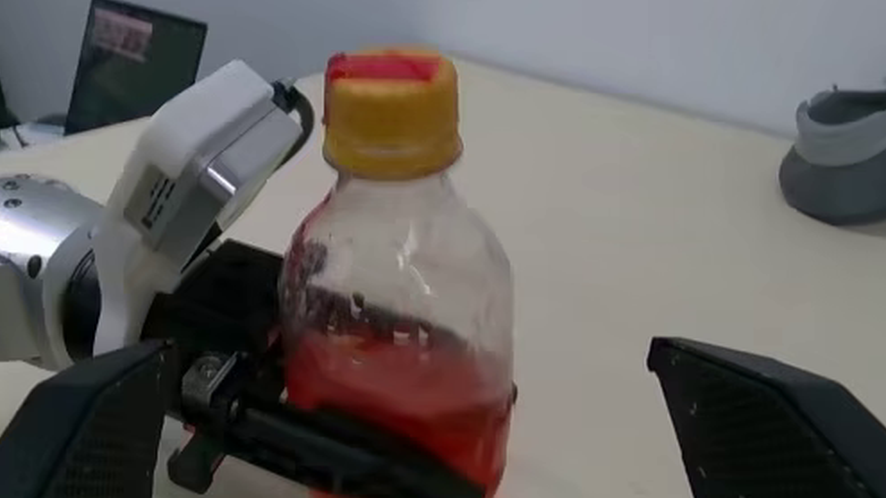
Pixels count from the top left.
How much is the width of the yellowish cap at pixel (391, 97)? Probably around 30mm.
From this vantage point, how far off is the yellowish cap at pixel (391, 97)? 150mm.
